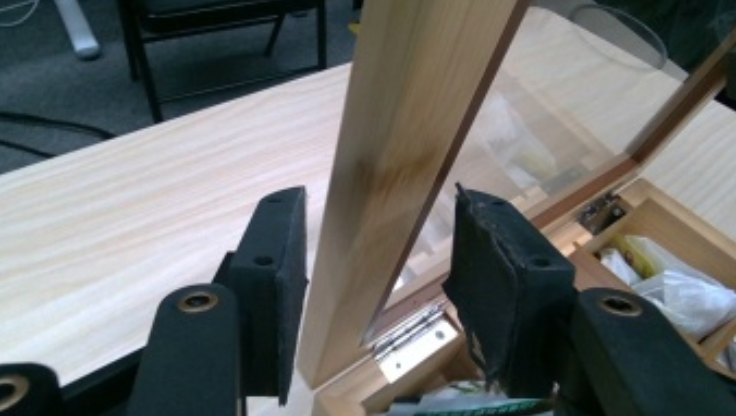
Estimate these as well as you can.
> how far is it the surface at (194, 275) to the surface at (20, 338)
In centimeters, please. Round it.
Approximately 9 centimeters.
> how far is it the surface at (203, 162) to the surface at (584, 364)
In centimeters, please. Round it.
Approximately 32 centimeters.
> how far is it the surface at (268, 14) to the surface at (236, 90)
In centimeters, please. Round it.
Approximately 40 centimeters.
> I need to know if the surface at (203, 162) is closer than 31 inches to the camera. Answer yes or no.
yes
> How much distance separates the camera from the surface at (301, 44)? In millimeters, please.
The camera is 1580 millimeters from the surface at (301, 44).
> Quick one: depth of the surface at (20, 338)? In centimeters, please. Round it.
About 24 centimeters.
